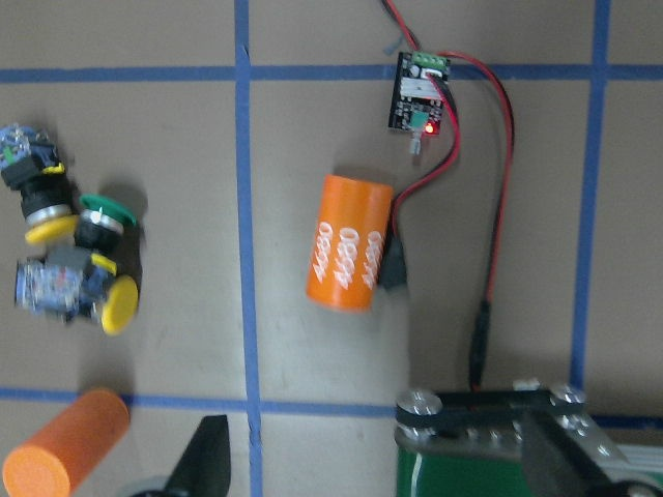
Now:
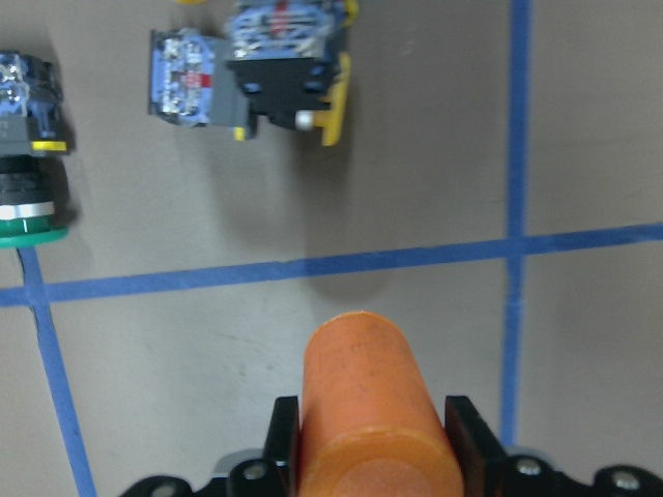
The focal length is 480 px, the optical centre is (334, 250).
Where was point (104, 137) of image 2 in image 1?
[6, 301]
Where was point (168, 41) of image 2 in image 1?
[25, 266]
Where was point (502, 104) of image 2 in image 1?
[240, 309]
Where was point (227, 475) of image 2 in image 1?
on the gripper
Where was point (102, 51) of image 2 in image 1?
[9, 255]
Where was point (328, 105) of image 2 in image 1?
[95, 317]
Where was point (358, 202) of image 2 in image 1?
[150, 357]
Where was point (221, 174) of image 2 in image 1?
[69, 330]
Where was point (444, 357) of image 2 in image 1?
hidden
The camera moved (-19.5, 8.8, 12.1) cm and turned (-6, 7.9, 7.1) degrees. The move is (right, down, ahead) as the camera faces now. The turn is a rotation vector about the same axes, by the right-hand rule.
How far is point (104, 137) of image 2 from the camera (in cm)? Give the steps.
Match in image 1: (6, 301)
Lens distortion: small
With the camera's turn undone = (6, 301) rotated by (6, -7.9, -7.1) degrees = (-90, 302)
Shift in x = -90 - 104 = -194 px
Pixels from centre = -90 - 334 = -424 px
Depth = (focal length * move right - pixels from centre * move ahead) / shift = (480 * (-19.5) - (-424) * 12.1) / (-194) = (-9360 - (-5130.4)) / (-194) = -4229.6 / (-194) = 21.8 cm
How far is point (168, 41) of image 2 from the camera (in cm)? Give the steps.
Match in image 1: (25, 266)
Lens distortion: small
With the camera's turn undone = (25, 266) rotated by (6, -7.9, -7.1) degrees = (-76, 261)
Shift in x = -76 - 168 = -244 px
Pixels from centre = -76 - 334 = -410 px
Depth = (focal length * move right - pixels from centre * move ahead) / shift = (480 * (-19.5) - (-410) * 12.1) / (-244) = (-9360 - (-4961)) / (-244) = -4399 / (-244) = 18.0 cm
